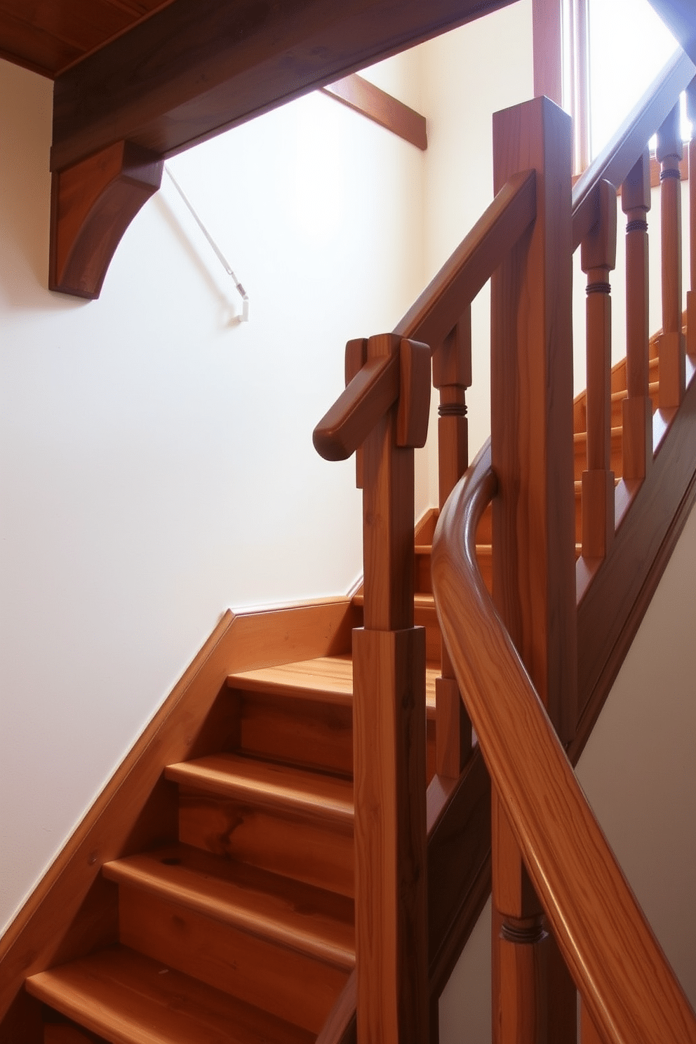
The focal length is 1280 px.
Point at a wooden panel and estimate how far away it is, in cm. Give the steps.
Position in the image: (229, 960)
Endpoints: (119, 909), (332, 1003)
Span in pixels = sqrt((332 - 119)**2 + (1003 - 909)**2) = 233 px
True span ~ 55.6 cm
Depth = focal length * true span / span in pixels = 1280 * 55.6 / 233 = 305.4 cm
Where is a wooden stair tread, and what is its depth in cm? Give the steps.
Position in the image: (246, 900)
Endpoints: (106, 862), (353, 935)
Span in pixels = sqrt((353 - 106)**2 + (935 - 862)**2) = 258 px
True span ~ 61.3 cm
Depth = focal length * true span / span in pixels = 1280 * 61.3 / 258 = 304.1 cm
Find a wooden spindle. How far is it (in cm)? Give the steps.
Position in the image: (450, 477)
Endpoints: (450, 774), (466, 310)
Span in pixels = sqrt((466 - 450)**2 + (774 - 310)**2) = 464 px
True span ~ 88.1 cm
Depth = focal length * true span / span in pixels = 1280 * 88.1 / 464 = 243.0 cm
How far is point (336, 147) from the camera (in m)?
4.360
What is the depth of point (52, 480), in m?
3.285
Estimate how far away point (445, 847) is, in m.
2.373
